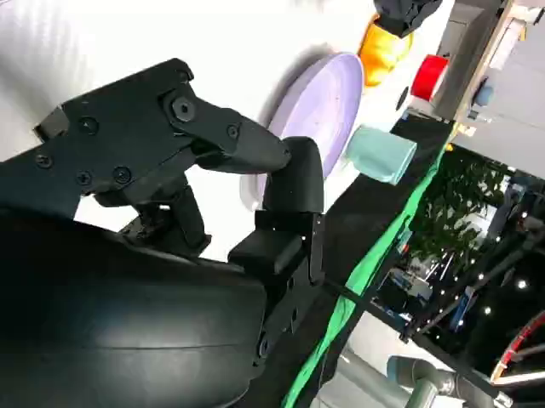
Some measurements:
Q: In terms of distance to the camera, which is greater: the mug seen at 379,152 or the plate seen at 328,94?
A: mug
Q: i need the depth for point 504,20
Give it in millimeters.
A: 1639
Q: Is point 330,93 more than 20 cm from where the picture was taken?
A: yes
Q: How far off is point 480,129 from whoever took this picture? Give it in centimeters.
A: 245.1
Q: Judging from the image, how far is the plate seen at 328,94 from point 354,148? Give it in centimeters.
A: 18.8
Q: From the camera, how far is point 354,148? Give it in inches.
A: 21.8
